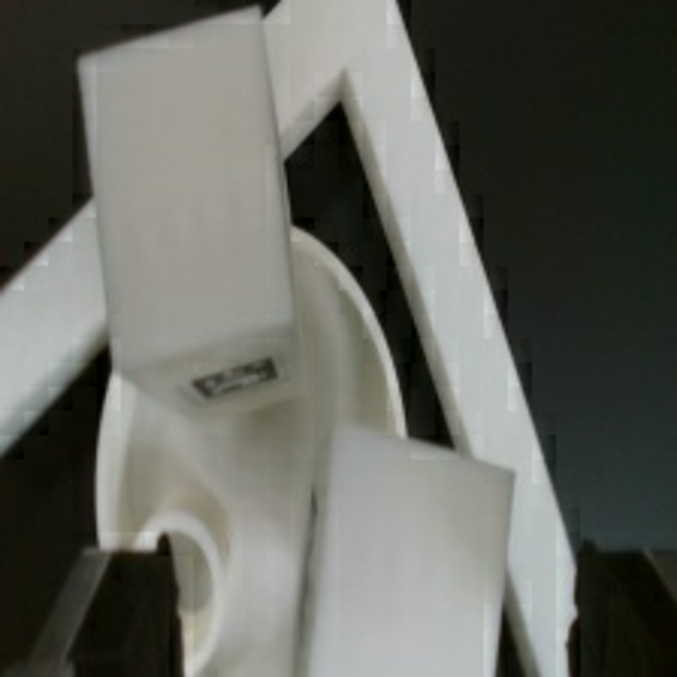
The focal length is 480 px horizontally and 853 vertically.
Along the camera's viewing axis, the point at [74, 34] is 17 centimetres out.
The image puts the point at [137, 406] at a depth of 17 centimetres.
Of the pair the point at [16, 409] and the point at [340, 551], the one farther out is the point at [16, 409].
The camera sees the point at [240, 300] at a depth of 9 centimetres.
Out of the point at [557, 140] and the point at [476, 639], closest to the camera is the point at [476, 639].
